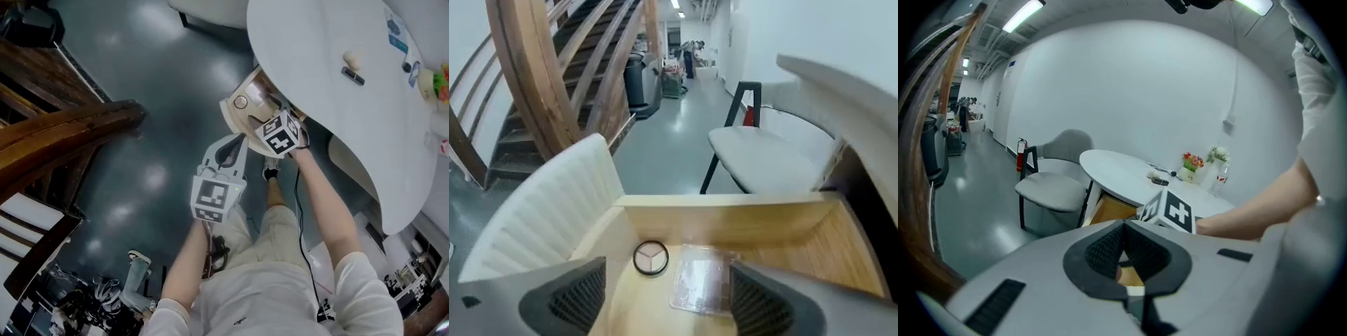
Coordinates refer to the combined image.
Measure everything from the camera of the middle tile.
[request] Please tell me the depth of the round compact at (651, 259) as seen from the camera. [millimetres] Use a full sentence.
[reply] The distance from the camera to the round compact at (651, 259) is 207 millimetres.
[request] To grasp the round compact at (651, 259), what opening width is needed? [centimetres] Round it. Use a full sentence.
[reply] Measured across, the round compact at (651, 259) comes to 5 centimetres.
